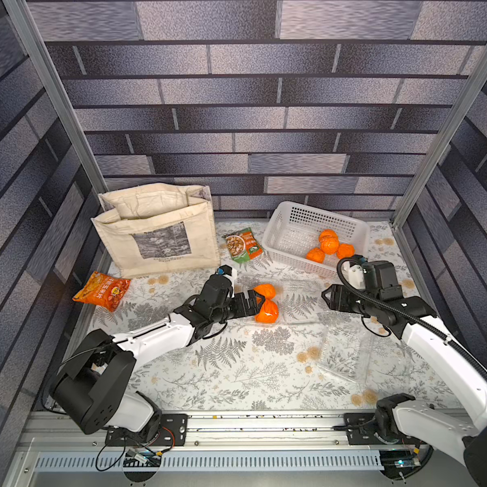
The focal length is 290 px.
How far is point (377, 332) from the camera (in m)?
0.69
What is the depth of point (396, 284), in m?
0.62
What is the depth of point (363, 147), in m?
1.03
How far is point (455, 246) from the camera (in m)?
0.94
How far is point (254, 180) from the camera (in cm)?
113.3
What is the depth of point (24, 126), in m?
0.75
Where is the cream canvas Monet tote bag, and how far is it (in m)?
(147, 229), 0.872 m
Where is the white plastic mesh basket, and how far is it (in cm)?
(292, 230), 119.3 cm
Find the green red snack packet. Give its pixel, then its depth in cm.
(242, 245), 112.5 cm
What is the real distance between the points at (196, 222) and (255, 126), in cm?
37.5
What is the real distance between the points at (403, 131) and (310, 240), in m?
0.48
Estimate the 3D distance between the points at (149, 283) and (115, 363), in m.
0.62
